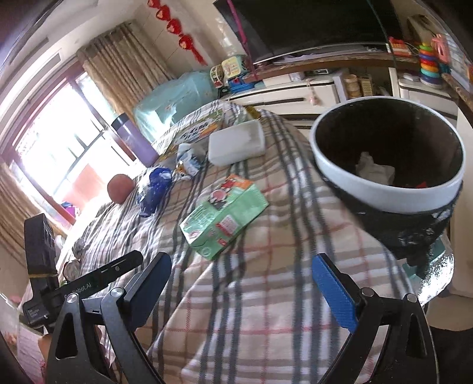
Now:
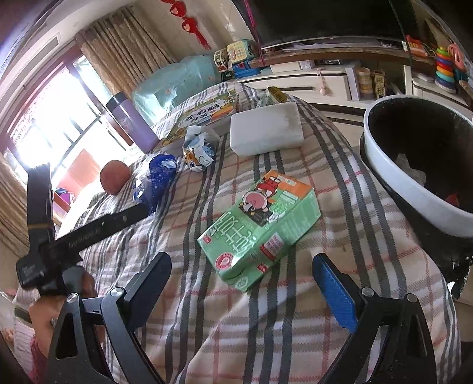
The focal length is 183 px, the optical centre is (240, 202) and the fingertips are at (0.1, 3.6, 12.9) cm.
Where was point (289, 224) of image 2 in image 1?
[238, 209]
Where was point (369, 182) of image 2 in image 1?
[308, 176]
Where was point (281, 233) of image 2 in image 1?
[233, 216]
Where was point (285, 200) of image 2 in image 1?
[236, 192]
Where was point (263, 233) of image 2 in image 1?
[218, 214]
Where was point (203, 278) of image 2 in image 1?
[185, 256]
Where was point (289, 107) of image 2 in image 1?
[253, 125]
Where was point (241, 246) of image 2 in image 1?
[205, 225]
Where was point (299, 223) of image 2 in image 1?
[248, 209]
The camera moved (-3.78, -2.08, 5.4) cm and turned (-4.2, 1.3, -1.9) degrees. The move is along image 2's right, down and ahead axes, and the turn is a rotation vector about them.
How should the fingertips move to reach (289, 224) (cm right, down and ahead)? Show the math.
Same point in image 1: (238, 209)
Lens distortion: small
Without the rotation = (238, 209) rotated by (4.2, -1.3, 1.9) degrees = (234, 195)
Parallax in x = 234 − 289 = -55 px
Pixels from centre = 234 − 240 = -6 px
Depth = (focal length × move right − pixels from centre × move ahead) ÷ parallax = (183 × (-3.78) − (-6) × 5.4) ÷ (-55) = (-691.74 − (-32.4)) ÷ (-55) = -659.34 ÷ (-55) = 12.0 cm
Right of the camera = (x − centre x) × depth ÷ focal length = (289 − 240) × 12.0 ÷ 183 = 3.2 cm
Down from the camera = (y − centre y) × depth ÷ focal length = (224 − 202) × 12.0 ÷ 183 = 1.4 cm
From the fingertips = (right, down, depth) − fingertips = (3.2, 1.4, 12.0) − (0.1, 3.6, 12.9) = (3.1, -2.2, -0.9) cm
Is that point where the fingertips would close? no
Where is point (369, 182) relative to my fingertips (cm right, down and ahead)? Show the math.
Same point in image 1: (308, 176)
Lens distortion: too large to triangulate
Depth ≈ 11.9 cm
Right of the camera ≈ 10.3 cm
Down from the camera ≈ -1.6 cm
From the fingertips = (right, down, depth) − fingertips = (10.3, -1.6, 11.9) − (0.1, 3.6, 12.9) = (10.2, -5.2, -1.0) cm
Is that point where the fingertips would close? no
